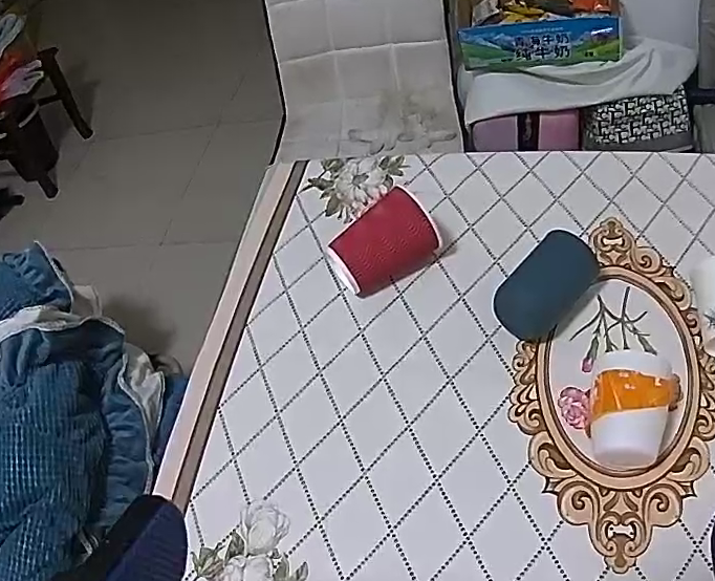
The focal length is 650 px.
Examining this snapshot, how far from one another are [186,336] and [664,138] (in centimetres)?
133.2

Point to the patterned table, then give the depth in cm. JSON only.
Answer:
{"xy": [398, 542], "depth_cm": 54.9}

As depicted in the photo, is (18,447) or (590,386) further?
(18,447)

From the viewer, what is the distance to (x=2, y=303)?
1.15 m

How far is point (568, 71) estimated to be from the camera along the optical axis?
1.27m

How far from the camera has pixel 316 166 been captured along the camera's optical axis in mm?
907

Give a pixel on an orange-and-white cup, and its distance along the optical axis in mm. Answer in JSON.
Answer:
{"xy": [631, 406], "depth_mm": 511}

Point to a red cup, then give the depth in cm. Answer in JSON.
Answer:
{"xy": [387, 241], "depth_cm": 70.3}

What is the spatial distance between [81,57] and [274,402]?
125.59 inches

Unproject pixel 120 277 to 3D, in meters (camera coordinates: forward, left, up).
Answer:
(1.974, 0.767, 0.045)

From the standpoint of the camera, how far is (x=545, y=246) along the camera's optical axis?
0.65 metres

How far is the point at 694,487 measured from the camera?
516 mm

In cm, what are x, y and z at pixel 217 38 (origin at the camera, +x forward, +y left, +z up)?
(291.3, 70.5, 121.5)

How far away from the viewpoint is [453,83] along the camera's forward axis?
56.64 inches

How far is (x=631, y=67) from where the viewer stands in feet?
4.06

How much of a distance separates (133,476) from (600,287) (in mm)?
839

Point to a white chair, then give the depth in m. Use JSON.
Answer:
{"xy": [353, 40], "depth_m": 1.392}

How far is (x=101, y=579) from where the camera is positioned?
0.289 feet

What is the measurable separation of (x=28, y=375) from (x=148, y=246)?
3.519 ft

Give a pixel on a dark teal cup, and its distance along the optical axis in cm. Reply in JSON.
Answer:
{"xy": [543, 281], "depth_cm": 62.8}

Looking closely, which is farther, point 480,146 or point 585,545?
point 480,146

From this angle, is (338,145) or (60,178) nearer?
(338,145)
